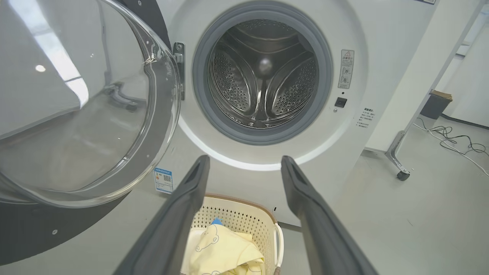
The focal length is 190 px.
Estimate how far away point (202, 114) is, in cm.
51.0
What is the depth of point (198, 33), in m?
0.41
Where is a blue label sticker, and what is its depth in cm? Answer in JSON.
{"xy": [163, 178], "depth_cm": 63.3}
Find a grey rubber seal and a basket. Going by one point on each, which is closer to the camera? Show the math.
Grey rubber seal: pixel (260, 10), depth ≈ 36.6 cm
Basket: pixel (243, 216), depth ≈ 56.0 cm
Depths: 36.6 < 56.0
Answer: grey rubber seal
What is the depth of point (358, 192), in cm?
87.4
